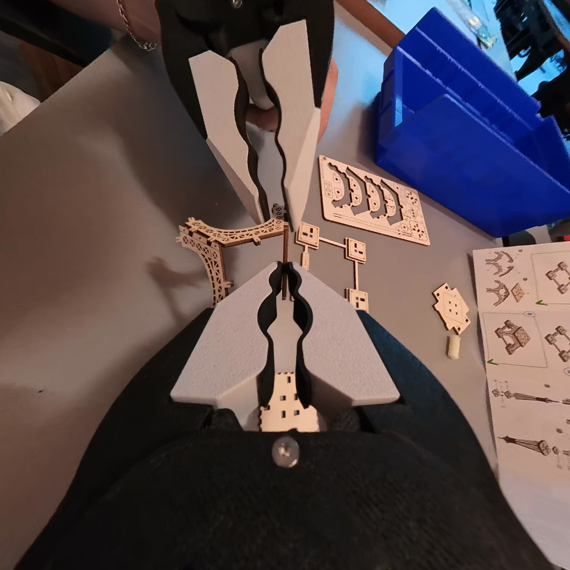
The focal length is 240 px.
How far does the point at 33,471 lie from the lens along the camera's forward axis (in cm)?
12.1

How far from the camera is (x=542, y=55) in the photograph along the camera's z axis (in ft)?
6.981

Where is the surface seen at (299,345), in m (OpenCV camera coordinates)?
(0.005, 0.020, 0.079)

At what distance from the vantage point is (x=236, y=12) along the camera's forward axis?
12.0 cm

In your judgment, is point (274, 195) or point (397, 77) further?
point (397, 77)

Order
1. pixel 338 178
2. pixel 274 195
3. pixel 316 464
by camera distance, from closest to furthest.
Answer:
pixel 316 464 < pixel 274 195 < pixel 338 178

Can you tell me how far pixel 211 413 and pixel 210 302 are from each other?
0.130 m

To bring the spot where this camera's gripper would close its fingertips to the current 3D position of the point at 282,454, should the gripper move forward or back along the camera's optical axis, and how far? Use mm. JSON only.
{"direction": "back", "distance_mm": 99}

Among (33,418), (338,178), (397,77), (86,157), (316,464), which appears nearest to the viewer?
(316,464)

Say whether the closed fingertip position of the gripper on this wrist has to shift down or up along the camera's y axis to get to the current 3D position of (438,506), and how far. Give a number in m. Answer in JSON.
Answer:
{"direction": "down", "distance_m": 0.054}

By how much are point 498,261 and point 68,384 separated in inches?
18.26

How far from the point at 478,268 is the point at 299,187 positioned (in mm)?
329

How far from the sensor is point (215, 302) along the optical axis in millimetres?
126

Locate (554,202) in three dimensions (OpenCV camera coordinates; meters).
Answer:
(0.352, -0.108, 0.312)

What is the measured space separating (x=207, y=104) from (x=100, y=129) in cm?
12.1

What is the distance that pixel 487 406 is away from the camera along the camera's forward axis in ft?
0.881

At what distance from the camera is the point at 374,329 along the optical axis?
0.279 ft

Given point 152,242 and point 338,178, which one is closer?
point 152,242

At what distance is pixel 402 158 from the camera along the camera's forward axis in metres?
0.311

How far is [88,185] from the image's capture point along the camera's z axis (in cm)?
17.4

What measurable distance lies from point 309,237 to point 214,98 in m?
0.134

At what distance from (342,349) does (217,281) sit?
0.249ft

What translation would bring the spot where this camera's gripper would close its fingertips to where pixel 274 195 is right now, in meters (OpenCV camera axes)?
(-0.011, -0.076, 0.089)

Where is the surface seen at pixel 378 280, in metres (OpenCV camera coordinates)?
(0.102, -0.005, 0.262)

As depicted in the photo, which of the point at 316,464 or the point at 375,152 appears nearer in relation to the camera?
the point at 316,464

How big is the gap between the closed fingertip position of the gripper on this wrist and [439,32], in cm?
45.1

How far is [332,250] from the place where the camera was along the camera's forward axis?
24.9 cm
